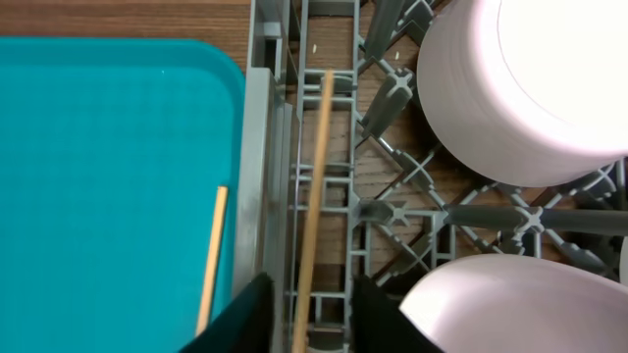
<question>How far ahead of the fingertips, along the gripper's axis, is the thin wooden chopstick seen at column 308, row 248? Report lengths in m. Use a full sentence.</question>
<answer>The axial distance from the jaws to the thin wooden chopstick seen at column 308, row 248 is 0.09 meters.</answer>
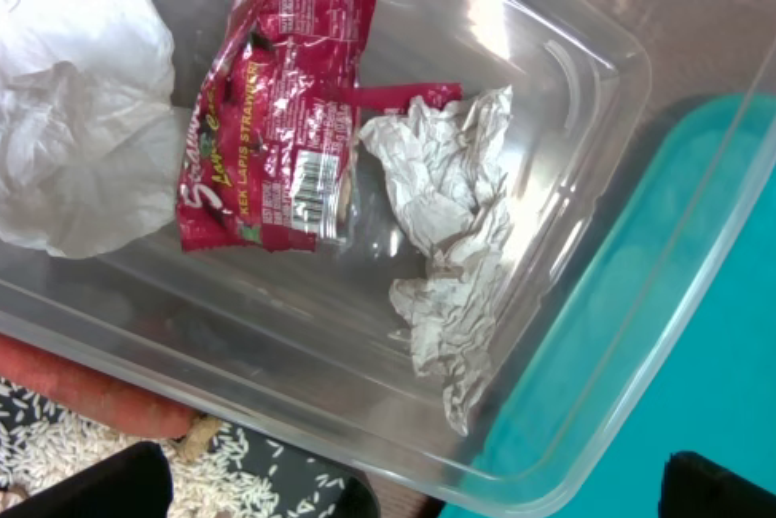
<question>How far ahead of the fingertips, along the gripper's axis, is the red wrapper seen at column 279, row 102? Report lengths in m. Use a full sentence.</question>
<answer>The axial distance from the jaws to the red wrapper seen at column 279, row 102 is 0.14 meters.</answer>
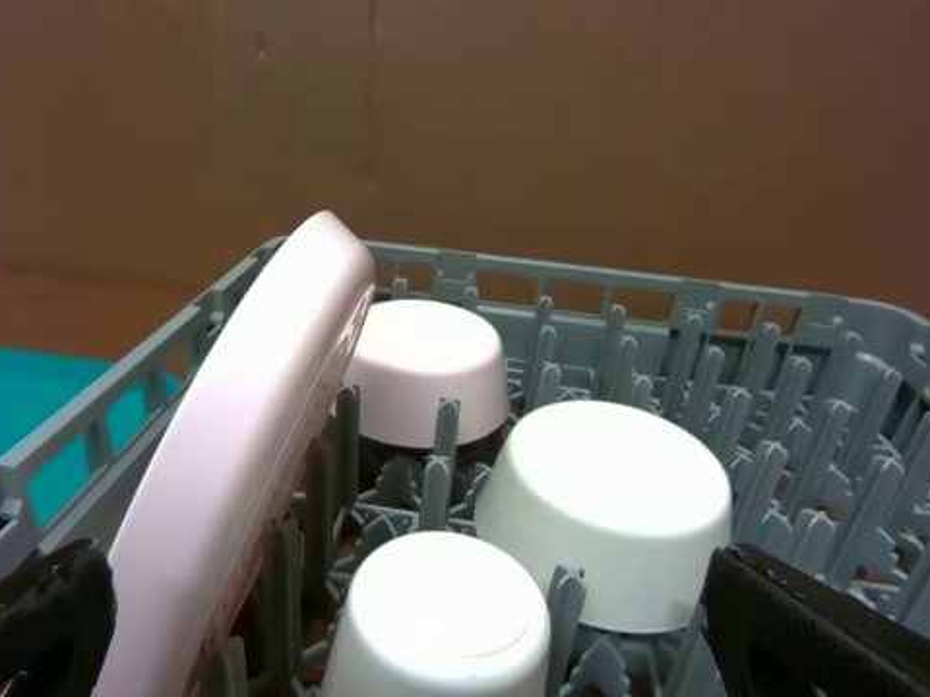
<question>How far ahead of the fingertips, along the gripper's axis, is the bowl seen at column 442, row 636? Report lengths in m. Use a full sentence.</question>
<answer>The axial distance from the jaws to the bowl seen at column 442, row 636 is 0.04 meters.</answer>
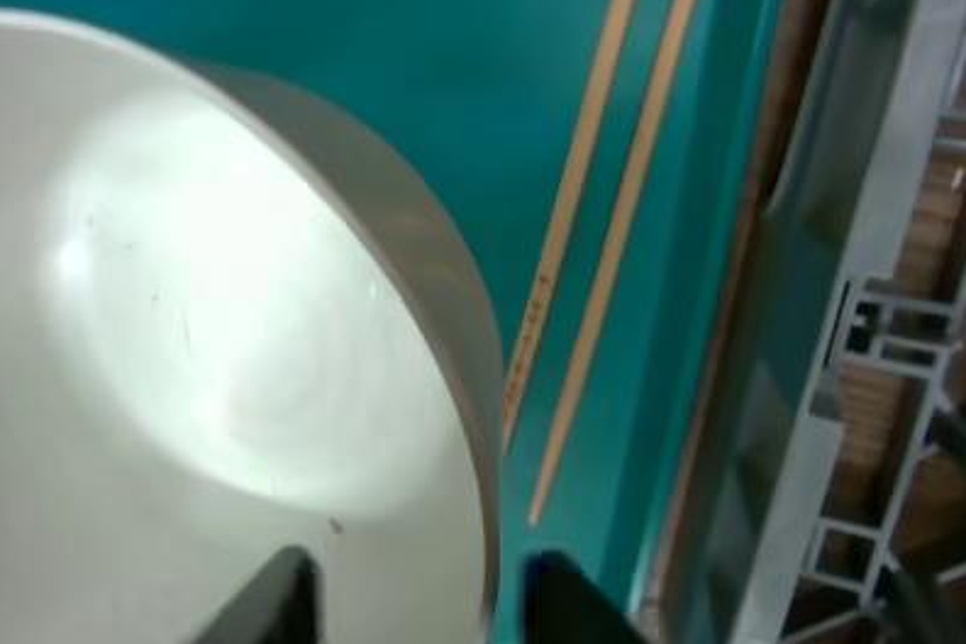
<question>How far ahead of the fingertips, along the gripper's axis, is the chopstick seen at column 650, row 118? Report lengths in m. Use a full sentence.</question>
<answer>The axial distance from the jaws to the chopstick seen at column 650, row 118 is 0.17 meters.</answer>
